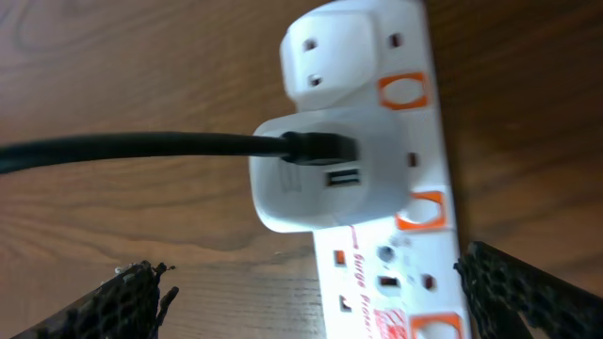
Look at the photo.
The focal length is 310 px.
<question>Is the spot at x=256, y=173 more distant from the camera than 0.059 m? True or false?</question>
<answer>True.</answer>
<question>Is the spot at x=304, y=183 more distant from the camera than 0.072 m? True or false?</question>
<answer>True.</answer>
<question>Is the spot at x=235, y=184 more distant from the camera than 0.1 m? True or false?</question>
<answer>True.</answer>
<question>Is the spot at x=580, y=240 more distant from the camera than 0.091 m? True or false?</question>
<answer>True.</answer>
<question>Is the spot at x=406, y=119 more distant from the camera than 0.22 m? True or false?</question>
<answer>False.</answer>
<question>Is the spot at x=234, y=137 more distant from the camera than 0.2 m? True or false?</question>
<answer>False.</answer>
